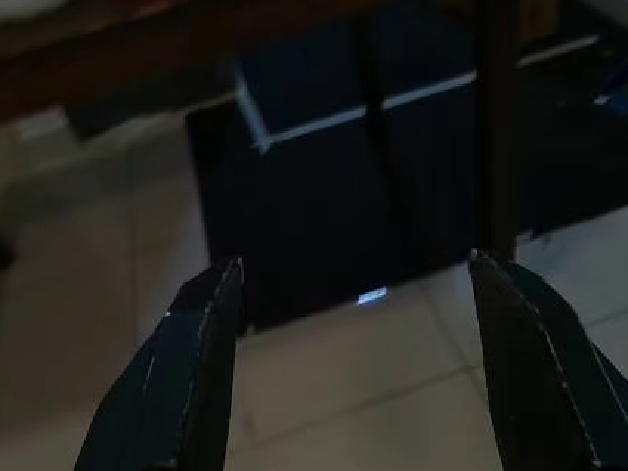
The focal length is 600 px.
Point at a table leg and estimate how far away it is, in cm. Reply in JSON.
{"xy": [498, 14], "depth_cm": 68.4}
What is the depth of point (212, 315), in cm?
8.6
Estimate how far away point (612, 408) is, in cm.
7.1
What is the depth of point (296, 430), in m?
0.923
